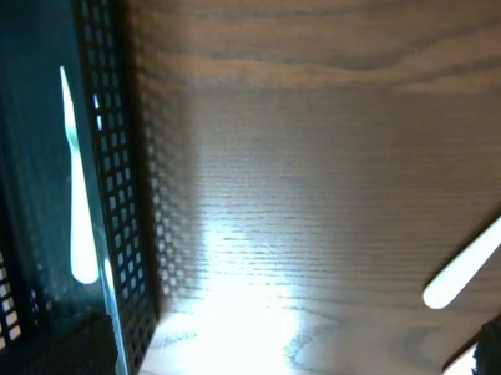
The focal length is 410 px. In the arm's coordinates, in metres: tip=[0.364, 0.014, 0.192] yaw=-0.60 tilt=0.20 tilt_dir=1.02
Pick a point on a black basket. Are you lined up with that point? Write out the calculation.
Black basket: at (135, 189)
Going straight down, the gripper lands at: (296, 183)
Offset right in the picture ≈ -0.113 m
Offset up in the picture ≈ -0.002 m
Picture right, in the arm's axes = (cos(yaw), sin(yaw)) = (cos(-0.60), sin(-0.60)) = (0.825, -0.565)
Picture up, in the arm's axes = (-sin(yaw), cos(yaw)) = (0.565, 0.825)
Move = offset right × picture right + offset up × picture up = -0.113 × (0.825, -0.565) + (-0.002) × (0.565, 0.825) = (-0.094, 0.062) m
New position = tip + move = (0.364, 0.014) + (-0.094, 0.062) = (0.270, 0.076) m
Distance to move = √((-0.094)² + 0.062²) = 0.113 m
Lined up (within 0.02 m)? 0.113 ≥ 0.02, so no
